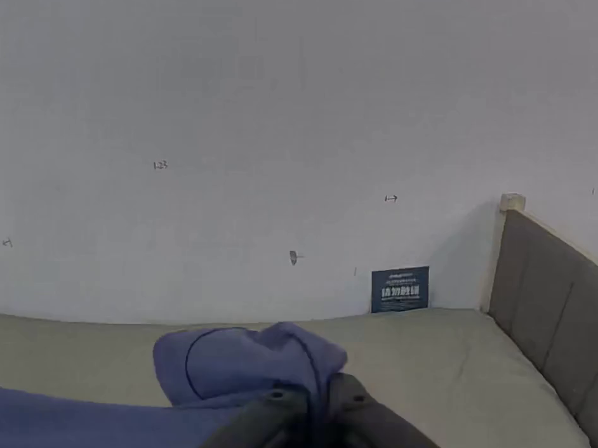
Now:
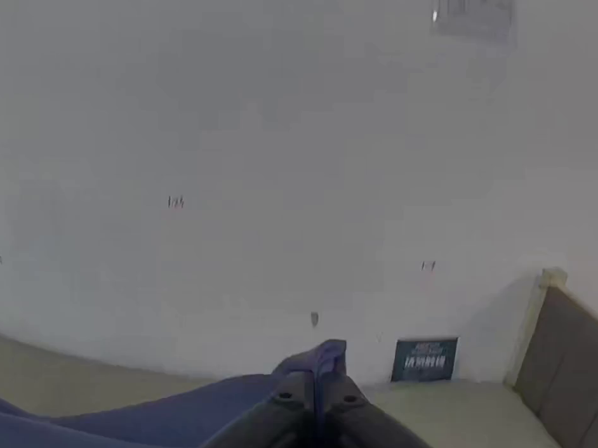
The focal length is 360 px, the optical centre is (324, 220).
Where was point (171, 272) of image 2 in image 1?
[164, 229]
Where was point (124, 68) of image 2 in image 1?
[103, 57]
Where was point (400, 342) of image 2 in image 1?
[375, 274]
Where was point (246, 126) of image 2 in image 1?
[214, 93]
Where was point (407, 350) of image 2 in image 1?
[382, 281]
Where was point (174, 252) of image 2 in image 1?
[164, 211]
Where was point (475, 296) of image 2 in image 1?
[439, 225]
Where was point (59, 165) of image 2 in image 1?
[56, 150]
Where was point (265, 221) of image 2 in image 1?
[240, 174]
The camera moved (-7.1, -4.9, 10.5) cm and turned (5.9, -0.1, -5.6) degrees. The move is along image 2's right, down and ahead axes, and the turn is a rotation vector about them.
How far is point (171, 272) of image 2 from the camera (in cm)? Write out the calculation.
In image 1: (164, 229)
Lens distortion: too large to triangulate
Estimated depth ≈ 82.3 cm
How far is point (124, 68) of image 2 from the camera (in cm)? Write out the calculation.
In image 1: (103, 57)
Lens distortion: too large to triangulate
Estimated depth ≈ 70.3 cm
